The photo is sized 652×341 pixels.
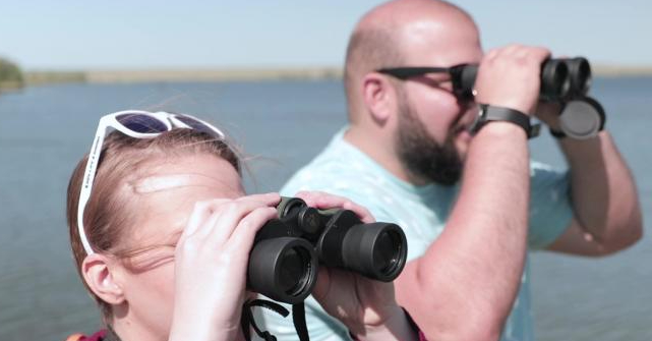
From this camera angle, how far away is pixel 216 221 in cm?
121

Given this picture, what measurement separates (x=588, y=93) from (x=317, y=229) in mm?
1154

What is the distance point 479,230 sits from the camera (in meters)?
1.74

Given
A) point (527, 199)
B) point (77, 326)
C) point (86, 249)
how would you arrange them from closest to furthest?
point (86, 249)
point (527, 199)
point (77, 326)

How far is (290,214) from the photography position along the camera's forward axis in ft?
4.43

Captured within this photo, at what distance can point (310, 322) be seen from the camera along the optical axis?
189cm

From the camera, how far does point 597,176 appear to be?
247cm

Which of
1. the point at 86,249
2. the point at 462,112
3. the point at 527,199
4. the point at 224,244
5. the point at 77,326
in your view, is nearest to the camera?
the point at 224,244

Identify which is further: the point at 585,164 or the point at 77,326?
the point at 77,326

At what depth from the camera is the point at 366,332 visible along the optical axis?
1474 millimetres

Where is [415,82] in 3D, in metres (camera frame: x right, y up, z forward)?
(0.24, 0.23, 2.28)

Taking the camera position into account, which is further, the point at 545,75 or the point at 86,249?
the point at 545,75

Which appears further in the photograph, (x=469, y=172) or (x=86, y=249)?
(x=469, y=172)

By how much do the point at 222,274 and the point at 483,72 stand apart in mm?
1078

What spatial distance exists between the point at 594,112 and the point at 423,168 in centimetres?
50

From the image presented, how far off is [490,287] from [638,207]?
1.06 metres

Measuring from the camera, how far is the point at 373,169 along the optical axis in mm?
2240

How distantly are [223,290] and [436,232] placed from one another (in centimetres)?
115

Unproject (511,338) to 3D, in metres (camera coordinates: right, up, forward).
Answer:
(0.47, -0.43, 2.16)

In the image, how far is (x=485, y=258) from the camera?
1.72 metres

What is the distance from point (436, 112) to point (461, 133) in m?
0.10

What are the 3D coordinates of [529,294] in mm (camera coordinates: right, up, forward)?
(582, -355, 2434)

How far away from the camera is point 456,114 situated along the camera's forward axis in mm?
2247
